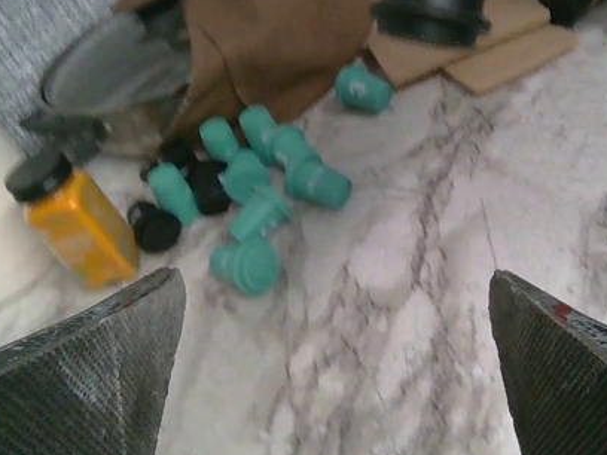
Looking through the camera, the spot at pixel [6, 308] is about 48.0 cm away.
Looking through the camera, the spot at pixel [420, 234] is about 38.4 cm away.
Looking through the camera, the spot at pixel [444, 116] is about 46.4 cm away.
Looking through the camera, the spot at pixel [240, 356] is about 36.4 cm away.
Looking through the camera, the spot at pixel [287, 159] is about 45.3 cm away.
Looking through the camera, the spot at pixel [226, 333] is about 38.1 cm away.
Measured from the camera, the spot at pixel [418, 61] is 50.8 cm away.
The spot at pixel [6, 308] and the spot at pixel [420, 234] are 33.4 cm apart.
